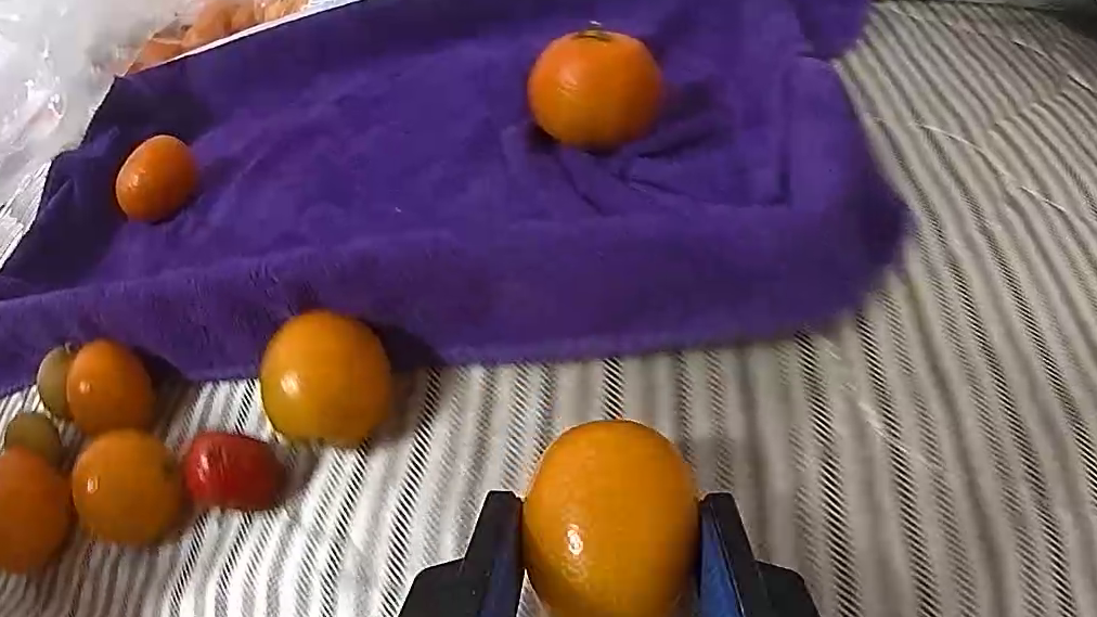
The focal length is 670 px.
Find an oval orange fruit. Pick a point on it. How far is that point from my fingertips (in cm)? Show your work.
Where the fingertips would meet: pixel (615, 525), depth ≈ 12.9 cm
Oval orange fruit: pixel (610, 506), depth ≈ 10.3 cm
Forward = object depth - fingertip depth = 10.3 - 12.9 = -2.6 cm
Right of the fingertips ≈ -0.1 cm
Down from the fingertips ≈ -1.1 cm
Distance = sqrt(forward^2 + right^2 + down^2) = sqrt((-2.6)^2 + (-0.1)^2 + (-1.1)^2) = 2.8 cm
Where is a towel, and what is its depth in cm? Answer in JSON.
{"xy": [382, 179], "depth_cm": 23.1}
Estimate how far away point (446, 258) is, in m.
0.15
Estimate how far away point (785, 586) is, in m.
0.09
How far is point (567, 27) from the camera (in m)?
0.28
